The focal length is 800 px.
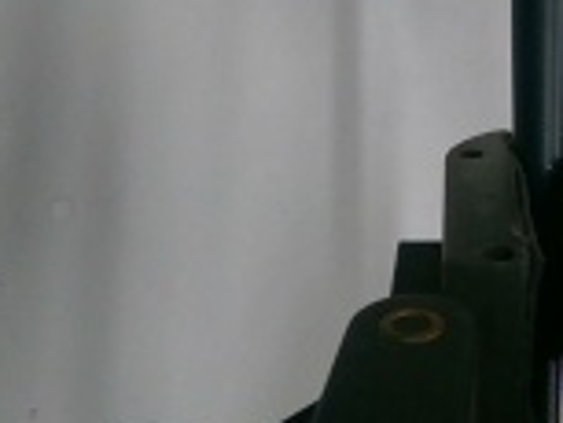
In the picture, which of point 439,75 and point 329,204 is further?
point 439,75

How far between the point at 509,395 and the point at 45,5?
10.0 centimetres

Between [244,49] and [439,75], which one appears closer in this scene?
[244,49]

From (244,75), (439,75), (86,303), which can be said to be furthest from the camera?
(439,75)

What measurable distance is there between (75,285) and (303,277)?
0.041 m

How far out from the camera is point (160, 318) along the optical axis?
13.7cm

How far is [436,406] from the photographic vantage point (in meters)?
0.057

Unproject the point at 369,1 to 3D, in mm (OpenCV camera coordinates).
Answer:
(19, -46, 174)

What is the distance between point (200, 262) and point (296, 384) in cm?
2.8

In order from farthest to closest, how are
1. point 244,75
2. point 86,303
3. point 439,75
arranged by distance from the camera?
point 439,75
point 244,75
point 86,303

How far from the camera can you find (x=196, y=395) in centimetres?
13.8

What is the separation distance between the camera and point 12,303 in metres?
0.126

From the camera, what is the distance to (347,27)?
6.66 inches

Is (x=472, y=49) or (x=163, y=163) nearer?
(x=163, y=163)

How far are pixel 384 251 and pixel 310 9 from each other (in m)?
0.052

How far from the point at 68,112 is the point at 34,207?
0.016 metres

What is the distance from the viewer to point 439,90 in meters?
0.181

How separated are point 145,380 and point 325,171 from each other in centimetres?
5.2

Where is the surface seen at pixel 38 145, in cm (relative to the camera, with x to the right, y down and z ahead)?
(-3.5, -1.0, 13.2)

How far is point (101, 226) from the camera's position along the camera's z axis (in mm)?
135

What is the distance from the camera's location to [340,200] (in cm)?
16.0

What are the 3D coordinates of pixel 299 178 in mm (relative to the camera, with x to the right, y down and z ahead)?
(4, -6, 156)

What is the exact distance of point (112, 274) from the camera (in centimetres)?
13.5
